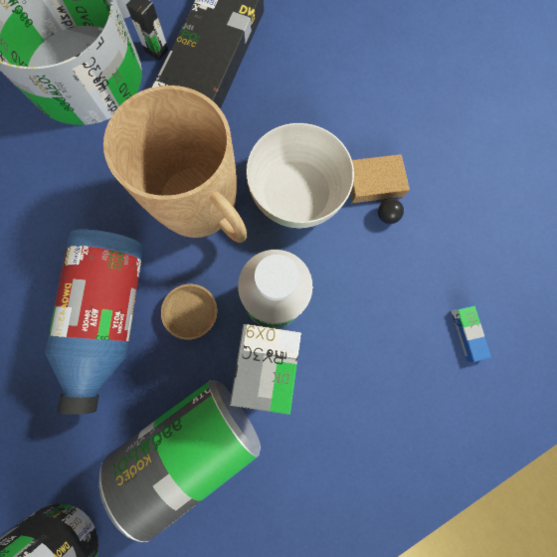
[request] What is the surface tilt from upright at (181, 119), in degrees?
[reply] 1
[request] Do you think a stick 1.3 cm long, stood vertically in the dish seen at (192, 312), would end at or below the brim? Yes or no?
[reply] No.
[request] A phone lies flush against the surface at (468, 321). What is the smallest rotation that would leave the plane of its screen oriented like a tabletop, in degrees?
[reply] 0
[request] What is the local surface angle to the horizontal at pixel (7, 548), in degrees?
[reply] 90
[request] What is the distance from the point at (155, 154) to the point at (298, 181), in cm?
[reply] 14.8
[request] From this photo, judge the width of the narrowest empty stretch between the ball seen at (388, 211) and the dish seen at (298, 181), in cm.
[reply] 4.0
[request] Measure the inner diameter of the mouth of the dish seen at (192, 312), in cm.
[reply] 5.0
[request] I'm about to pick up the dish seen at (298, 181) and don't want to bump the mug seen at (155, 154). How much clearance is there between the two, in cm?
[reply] 1.0
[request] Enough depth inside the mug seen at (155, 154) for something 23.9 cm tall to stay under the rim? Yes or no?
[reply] No.
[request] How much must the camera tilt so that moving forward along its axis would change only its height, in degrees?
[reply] 11
